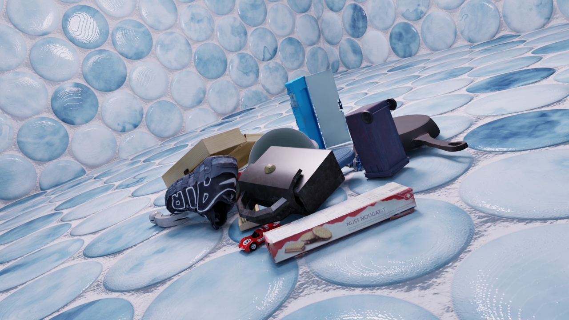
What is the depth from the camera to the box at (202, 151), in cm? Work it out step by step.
Edge pixels: (164, 173), (255, 142)
Physical size across the view ≈ 26.5 cm
Size in pixels = √((255 - 164)² + (173 - 142)²) = 96 px
Focal length ≈ 410 px
Depth = focal length × physical size / size in pixels = 410 × 26.5 / 96 = 113.2 cm
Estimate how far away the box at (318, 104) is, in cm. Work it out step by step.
Edge pixels: (308, 75), (329, 148)
Physical size across the view ≈ 23.6 cm
Size in pixels = √((329 - 308)² + (148 - 75)²) = 76 px
Depth = focal length × physical size / size in pixels = 410 × 23.6 / 76 = 127.3 cm
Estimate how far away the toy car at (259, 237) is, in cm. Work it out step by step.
Edge pixels: (241, 248), (280, 222)
Physical size across the view ≈ 9.2 cm
Size in pixels = √((280 - 241)² + (248 - 222)²) = 47 px
Depth = focal length × physical size / size in pixels = 410 × 9.2 / 47 = 80.3 cm
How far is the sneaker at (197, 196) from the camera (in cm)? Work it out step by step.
Edge pixels: (215, 155), (215, 229)
Physical size across the view ≈ 17.7 cm
Size in pixels = 229 - 155 = 74 px
Depth = focal length × physical size / size in pixels = 410 × 17.7 / 74 = 98.1 cm
